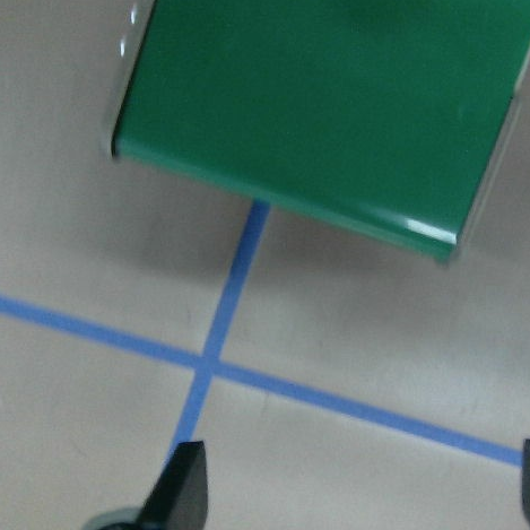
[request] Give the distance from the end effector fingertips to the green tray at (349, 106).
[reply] approximately 5.2in
